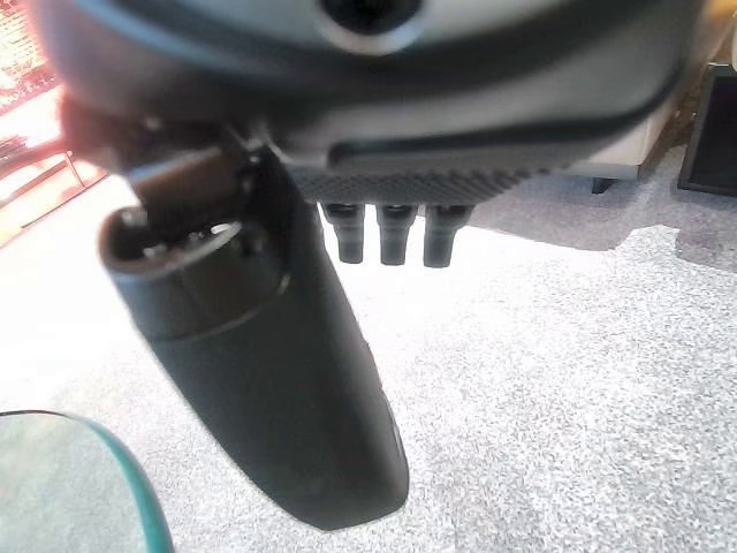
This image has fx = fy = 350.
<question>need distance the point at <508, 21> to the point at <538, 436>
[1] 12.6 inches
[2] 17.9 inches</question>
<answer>2</answer>
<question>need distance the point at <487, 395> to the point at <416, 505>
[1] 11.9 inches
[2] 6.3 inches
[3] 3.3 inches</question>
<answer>2</answer>
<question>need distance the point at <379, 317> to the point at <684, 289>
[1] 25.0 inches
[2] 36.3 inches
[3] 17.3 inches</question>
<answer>3</answer>
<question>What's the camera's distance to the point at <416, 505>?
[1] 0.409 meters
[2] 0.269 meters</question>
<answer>1</answer>
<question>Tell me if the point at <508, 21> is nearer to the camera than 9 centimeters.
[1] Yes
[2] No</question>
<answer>1</answer>
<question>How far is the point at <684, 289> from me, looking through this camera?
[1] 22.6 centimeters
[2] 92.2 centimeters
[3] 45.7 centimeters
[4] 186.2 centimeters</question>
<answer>3</answer>
